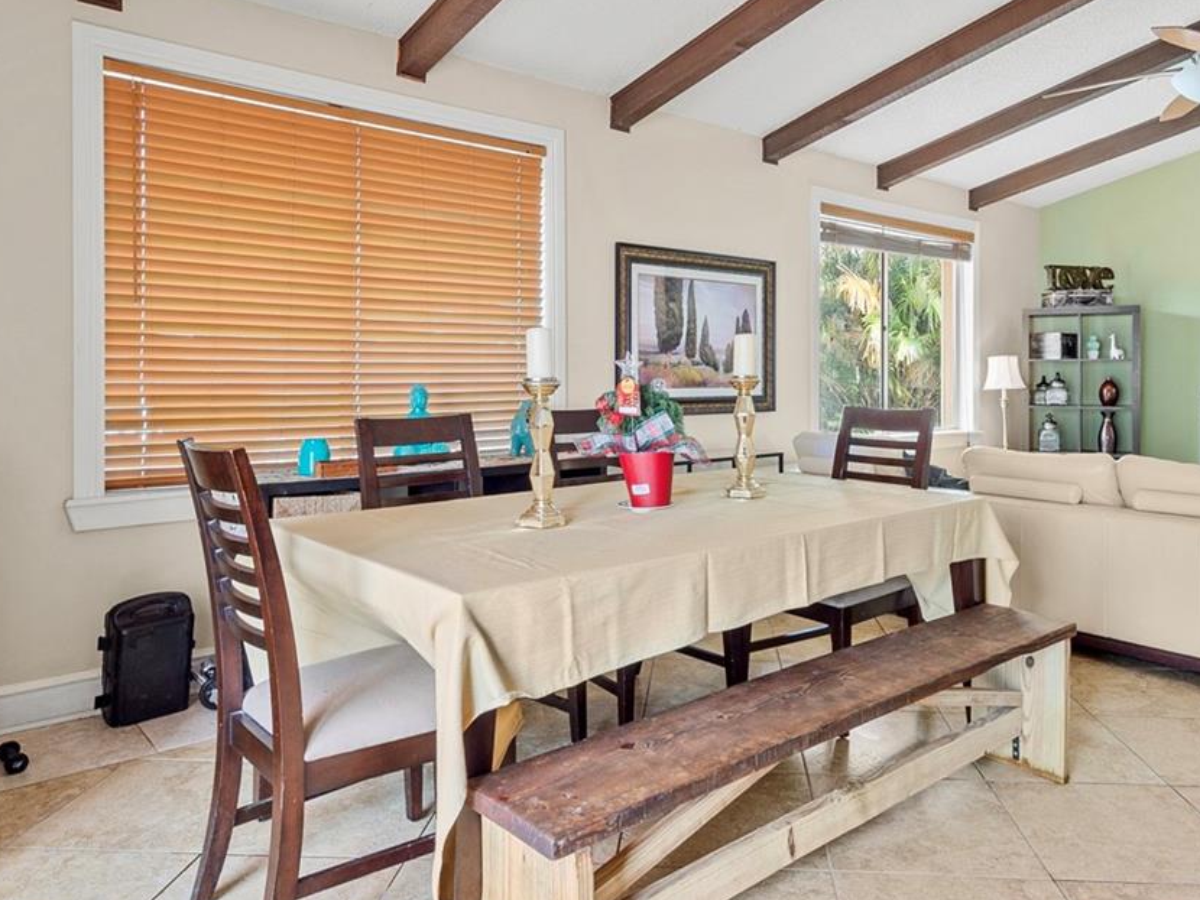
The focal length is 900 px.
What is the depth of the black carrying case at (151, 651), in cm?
307.2
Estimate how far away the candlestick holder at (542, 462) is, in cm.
236.0
